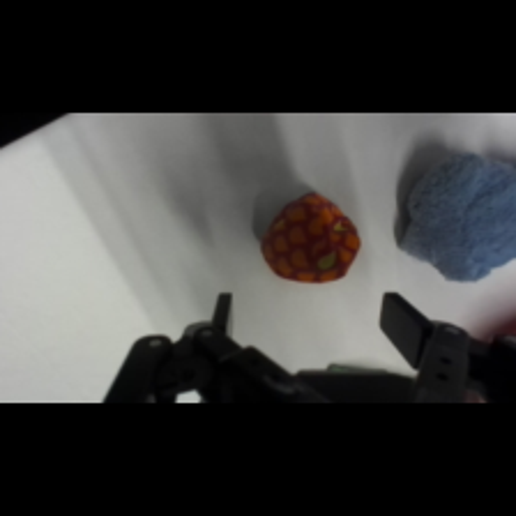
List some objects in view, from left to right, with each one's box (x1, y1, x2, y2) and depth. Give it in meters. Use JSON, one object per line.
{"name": "orange patterned bean bag", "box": [263, 193, 362, 283], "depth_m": 0.166}
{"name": "blue cloth", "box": [401, 154, 516, 281], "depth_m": 0.174}

